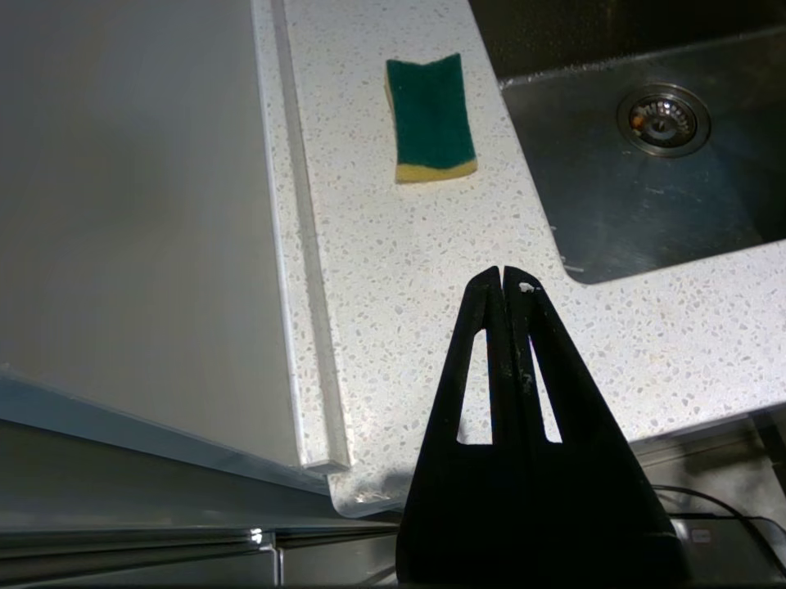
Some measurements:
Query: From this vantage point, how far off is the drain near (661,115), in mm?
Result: Approximately 675 mm.
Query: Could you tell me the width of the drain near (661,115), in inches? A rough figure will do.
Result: Best guess: 5 in.
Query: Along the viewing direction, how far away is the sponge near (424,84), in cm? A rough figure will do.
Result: About 39 cm from the camera.
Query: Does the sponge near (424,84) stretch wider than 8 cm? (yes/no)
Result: no
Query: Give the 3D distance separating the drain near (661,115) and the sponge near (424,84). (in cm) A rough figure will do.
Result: ~41 cm
